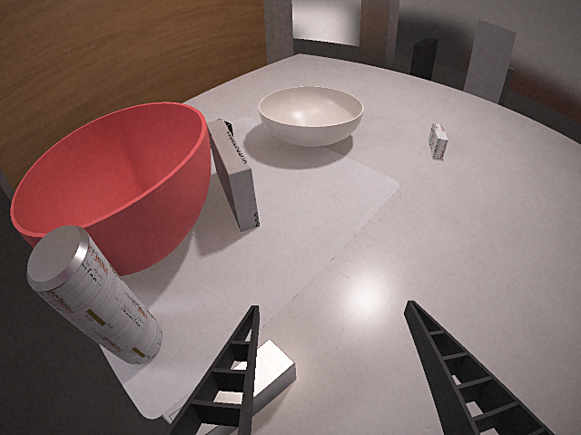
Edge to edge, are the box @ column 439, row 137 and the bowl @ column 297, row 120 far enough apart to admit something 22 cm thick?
no
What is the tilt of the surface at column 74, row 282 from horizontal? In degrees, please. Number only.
90
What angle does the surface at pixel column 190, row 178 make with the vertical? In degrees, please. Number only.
3
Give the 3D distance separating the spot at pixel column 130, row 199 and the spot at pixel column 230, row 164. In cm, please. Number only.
19
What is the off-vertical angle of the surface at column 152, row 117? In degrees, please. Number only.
3
